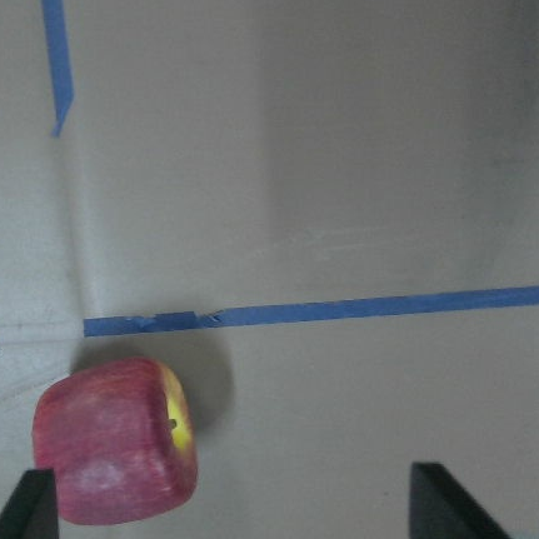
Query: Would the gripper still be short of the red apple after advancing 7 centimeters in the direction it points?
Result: Yes
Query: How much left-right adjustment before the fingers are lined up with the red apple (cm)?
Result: left: 4.4
